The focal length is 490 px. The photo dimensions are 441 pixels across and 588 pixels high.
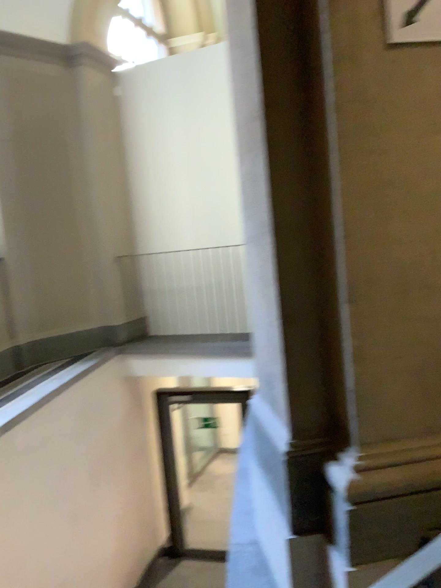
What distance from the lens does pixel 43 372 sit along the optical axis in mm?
4508

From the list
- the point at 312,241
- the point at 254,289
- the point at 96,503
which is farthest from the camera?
the point at 96,503

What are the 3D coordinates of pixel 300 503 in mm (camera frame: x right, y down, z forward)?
(295, 782, 1823)

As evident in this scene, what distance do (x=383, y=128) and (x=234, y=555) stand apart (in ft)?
6.75

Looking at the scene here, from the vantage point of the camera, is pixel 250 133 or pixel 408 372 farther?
pixel 250 133

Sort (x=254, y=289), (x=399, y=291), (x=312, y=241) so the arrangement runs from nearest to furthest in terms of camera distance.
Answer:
(x=399, y=291) → (x=312, y=241) → (x=254, y=289)

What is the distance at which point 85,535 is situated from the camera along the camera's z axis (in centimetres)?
449

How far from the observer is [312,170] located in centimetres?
175

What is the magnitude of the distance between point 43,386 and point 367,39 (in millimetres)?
3466

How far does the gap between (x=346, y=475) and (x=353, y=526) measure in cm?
16

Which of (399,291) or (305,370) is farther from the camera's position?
(305,370)

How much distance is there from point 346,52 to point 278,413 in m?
1.29

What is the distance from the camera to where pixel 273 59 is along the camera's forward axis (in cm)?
172

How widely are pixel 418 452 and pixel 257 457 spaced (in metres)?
0.69

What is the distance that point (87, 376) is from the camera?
4.59m

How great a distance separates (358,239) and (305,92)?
0.56 metres

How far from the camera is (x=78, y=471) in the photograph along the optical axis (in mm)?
4359

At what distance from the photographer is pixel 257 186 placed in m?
1.82

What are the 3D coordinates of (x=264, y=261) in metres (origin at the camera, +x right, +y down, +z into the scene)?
(0.16, -0.12, 1.88)

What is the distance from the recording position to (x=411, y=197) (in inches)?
64.9

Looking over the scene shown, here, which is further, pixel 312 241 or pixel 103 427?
pixel 103 427

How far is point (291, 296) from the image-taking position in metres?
1.79

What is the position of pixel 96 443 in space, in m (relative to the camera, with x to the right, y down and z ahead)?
(-1.21, 1.47, 4.77)
